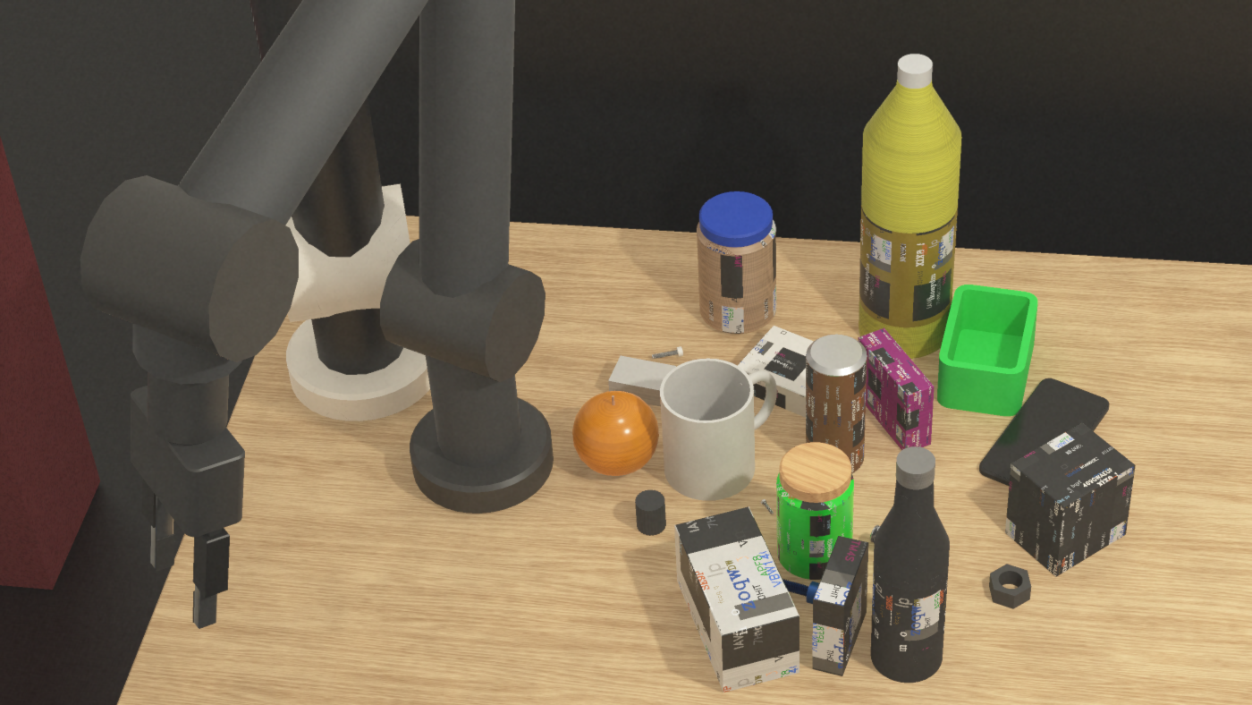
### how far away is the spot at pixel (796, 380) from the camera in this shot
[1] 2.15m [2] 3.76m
[1] 2.15m

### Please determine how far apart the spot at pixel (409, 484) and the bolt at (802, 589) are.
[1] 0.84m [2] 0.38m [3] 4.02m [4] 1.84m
[2] 0.38m

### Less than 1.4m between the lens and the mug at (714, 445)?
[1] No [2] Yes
[1] No

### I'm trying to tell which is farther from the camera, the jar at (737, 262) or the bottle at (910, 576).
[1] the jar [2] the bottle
[1] the jar

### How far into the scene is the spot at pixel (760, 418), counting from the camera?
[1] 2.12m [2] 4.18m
[1] 2.12m

